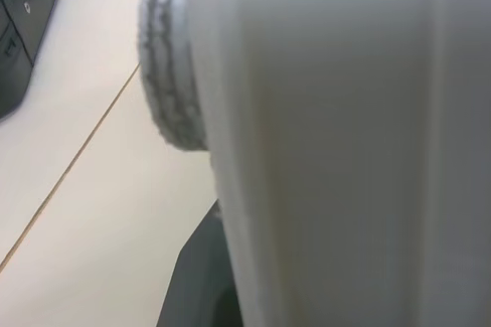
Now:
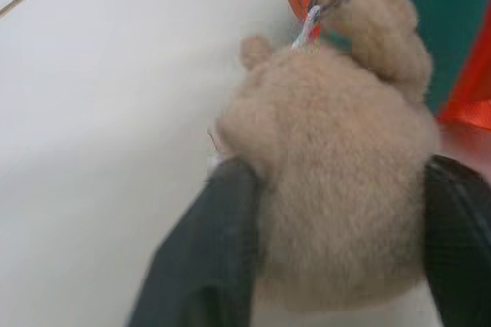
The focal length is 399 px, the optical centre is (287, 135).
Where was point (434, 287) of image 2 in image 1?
on the gripper
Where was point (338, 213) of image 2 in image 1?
out of view
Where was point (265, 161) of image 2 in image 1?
out of view
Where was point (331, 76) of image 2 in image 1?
out of view
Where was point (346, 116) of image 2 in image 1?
out of view
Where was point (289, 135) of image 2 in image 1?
out of view
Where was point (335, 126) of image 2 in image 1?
out of view
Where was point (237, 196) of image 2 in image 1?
out of view
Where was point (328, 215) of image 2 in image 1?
out of view
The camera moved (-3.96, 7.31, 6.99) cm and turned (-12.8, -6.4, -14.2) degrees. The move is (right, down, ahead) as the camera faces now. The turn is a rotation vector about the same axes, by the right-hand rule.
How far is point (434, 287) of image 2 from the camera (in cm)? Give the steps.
Match in image 1: it moves with the camera, so can't triangulate
Depth by eye ≈ 7.9 cm
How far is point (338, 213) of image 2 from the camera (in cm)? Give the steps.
Match in image 1: out of view, so can't triangulate
Depth by eye ≈ 8.2 cm
